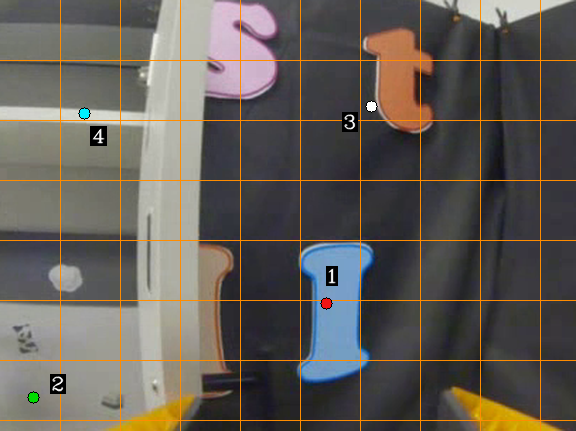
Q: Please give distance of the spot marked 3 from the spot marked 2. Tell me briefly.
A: The distance from the spot marked 3 to the spot marked 2 is 83.4 cm.
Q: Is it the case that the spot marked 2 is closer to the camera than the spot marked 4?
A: No.
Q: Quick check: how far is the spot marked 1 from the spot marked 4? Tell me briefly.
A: From the spot marked 1 to the spot marked 4 it is 58.5 cm.
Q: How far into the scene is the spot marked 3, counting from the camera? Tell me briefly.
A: From where the picture was taken, the spot marked 3 is about 86.4 cm away.
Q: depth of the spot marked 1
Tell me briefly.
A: The spot marked 1 sits 81.0 cm from the camera.
